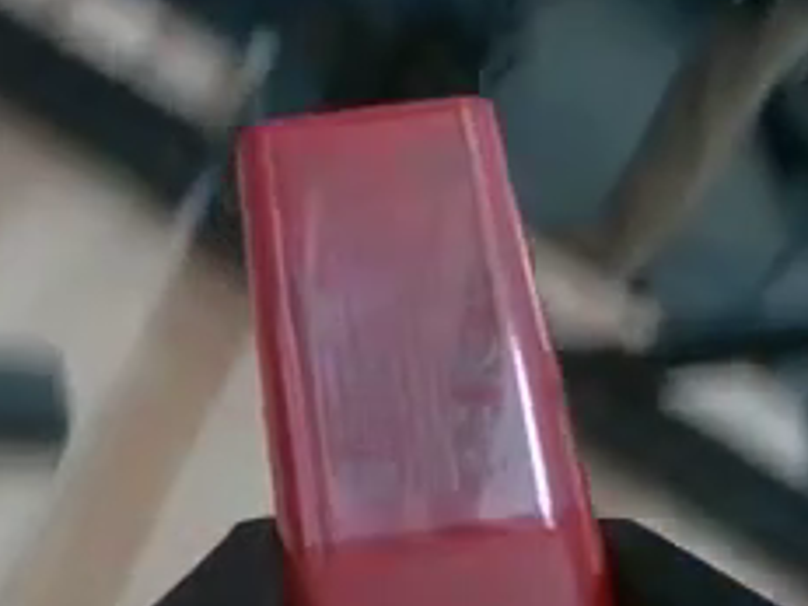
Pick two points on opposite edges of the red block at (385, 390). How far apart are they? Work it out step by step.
Real size ≈ 2.6 cm
Edge pixels: (267, 404), (559, 371)
Size in pixels = √((559 - 267)² + (404 - 371)²) = 294 px
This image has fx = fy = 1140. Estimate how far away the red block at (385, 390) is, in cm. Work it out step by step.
Distance = focal length · real size / size in pixels = 1140 · 2.6 / 294 = 10.1 cm
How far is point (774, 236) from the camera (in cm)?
285.6
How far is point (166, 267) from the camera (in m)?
0.534
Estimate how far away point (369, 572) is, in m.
0.093
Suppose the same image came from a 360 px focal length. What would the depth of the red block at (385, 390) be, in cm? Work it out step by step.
Distance = focal length · real size / size in pixels = 360 · 2.6 / 294 = 3.2 cm
